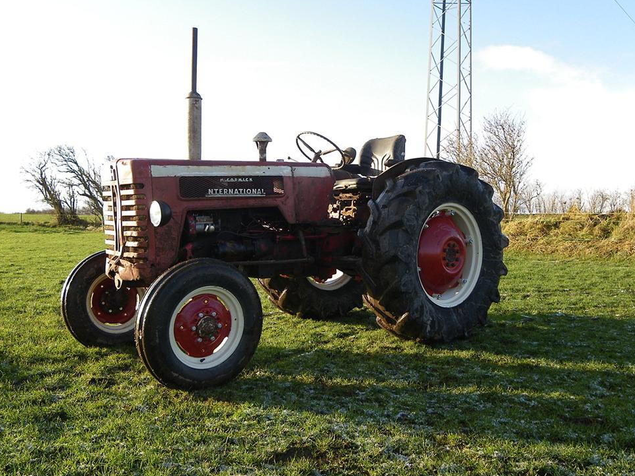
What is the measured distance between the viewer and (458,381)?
3877 mm

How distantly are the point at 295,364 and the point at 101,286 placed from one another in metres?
1.90

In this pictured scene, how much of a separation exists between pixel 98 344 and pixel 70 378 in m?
0.84

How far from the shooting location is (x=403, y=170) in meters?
5.01

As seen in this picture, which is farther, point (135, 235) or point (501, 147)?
point (501, 147)

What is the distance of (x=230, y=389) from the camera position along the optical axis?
3.68 m

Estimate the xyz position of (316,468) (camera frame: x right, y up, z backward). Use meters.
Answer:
(-0.01, -1.11, -2.59)

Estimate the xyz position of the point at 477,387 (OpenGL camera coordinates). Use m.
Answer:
(1.12, -1.04, -3.75)

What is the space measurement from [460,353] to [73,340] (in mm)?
3545

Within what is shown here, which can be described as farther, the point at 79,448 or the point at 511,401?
the point at 511,401

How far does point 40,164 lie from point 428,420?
4197 centimetres

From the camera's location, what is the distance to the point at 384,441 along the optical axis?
2.86 metres

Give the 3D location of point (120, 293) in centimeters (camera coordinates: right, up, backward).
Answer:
(-178, -50, -484)

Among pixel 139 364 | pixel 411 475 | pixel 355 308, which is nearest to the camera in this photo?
pixel 411 475

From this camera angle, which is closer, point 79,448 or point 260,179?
point 79,448

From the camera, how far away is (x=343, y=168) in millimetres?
5704

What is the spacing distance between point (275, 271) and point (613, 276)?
291 inches

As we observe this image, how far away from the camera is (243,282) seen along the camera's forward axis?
379 cm

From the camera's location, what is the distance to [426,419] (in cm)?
317

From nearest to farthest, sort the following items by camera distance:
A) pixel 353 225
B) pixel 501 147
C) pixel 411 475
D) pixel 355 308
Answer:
pixel 411 475 < pixel 353 225 < pixel 355 308 < pixel 501 147

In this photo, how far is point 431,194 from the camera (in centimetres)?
476

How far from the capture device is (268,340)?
5.10 m

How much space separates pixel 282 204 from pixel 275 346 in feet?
4.25
